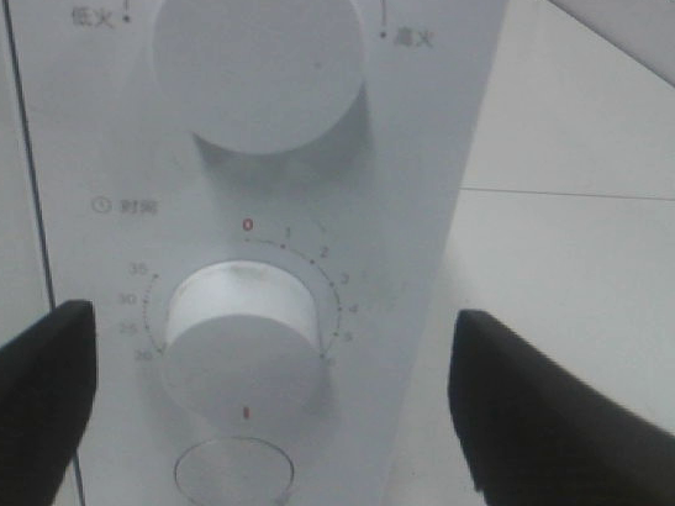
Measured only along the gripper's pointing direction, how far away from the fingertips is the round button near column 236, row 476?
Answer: 3.8 centimetres ahead.
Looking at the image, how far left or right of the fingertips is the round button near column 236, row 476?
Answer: Something like 1.2 centimetres left.
